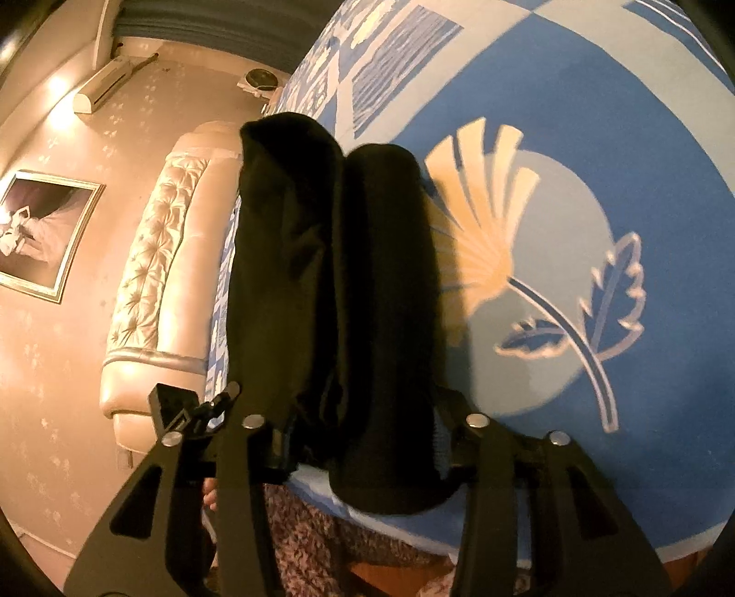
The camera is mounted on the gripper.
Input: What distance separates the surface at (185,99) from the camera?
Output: 1687 mm.
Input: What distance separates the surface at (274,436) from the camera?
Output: 74 mm.
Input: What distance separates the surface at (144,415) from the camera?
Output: 844 mm.
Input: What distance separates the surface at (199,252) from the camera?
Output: 1213 mm.
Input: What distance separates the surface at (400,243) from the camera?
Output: 111 mm.
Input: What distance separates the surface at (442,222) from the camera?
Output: 132 mm.
